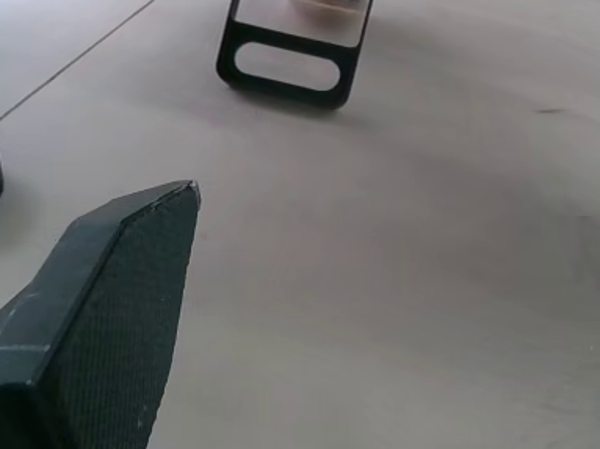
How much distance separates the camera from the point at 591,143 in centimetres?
34.9

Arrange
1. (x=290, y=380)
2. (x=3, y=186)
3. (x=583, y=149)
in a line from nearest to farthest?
(x=290, y=380)
(x=3, y=186)
(x=583, y=149)

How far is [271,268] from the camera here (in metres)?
0.25

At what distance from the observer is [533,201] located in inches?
11.92

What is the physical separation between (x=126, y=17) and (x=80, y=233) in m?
0.35

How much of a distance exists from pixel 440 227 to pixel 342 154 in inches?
2.62

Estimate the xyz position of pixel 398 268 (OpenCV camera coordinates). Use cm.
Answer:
(4.1, 1.8, 25.9)

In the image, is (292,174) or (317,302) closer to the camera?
(317,302)

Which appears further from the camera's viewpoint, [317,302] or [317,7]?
[317,7]

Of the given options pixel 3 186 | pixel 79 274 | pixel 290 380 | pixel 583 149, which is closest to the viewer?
pixel 79 274

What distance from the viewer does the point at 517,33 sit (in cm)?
44.2

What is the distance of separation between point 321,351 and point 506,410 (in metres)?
0.07

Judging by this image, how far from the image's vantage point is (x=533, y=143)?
342 millimetres

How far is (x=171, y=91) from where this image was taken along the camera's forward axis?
1.106ft

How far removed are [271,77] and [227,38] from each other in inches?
1.51

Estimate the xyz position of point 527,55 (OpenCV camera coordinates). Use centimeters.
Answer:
(16.1, -12.1, 41.8)

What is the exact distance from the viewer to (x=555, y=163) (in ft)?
1.08

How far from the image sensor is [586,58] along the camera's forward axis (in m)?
0.43

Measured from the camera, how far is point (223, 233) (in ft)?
0.87

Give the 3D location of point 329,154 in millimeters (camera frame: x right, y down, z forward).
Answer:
(15, -36, 313)

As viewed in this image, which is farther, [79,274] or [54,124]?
[54,124]

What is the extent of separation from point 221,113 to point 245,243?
9.6 centimetres

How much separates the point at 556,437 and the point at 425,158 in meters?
0.15
